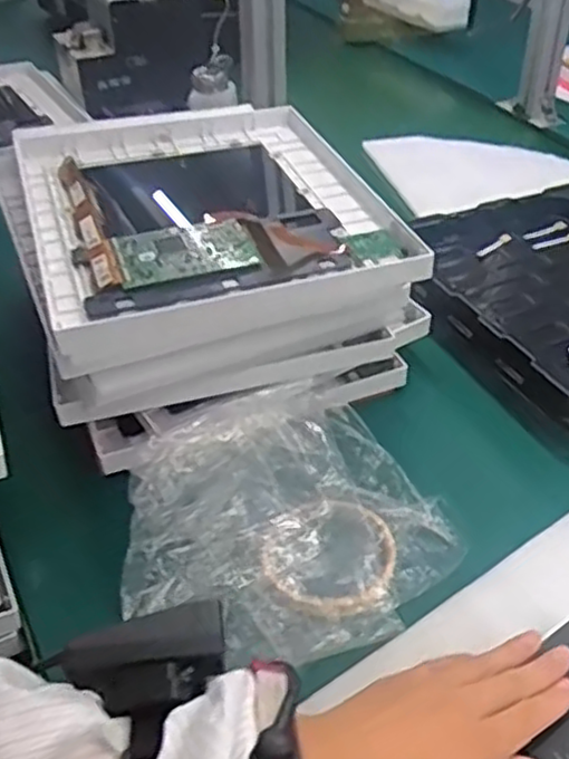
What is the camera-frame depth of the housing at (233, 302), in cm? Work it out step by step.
Edge pixels: (51, 334), (431, 251)
True size across the view: about 31.8 cm
Apparent size = sqrt((431 - 51)^2 + (334 - 251)^2) = 389 px
Focal length: about 780 px
Distance = focal length * true size / apparent size = 780 * 31.8 / 389 = 63.8 cm
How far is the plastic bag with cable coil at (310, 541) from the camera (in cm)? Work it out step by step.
Edge pixels: (126, 548), (462, 546)
True size across the view: about 22.5 cm
Apparent size = sqrt((462 - 126)^2 + (548 - 546)^2) = 336 px
Distance = focal length * true size / apparent size = 780 * 22.5 / 336 = 52.2 cm
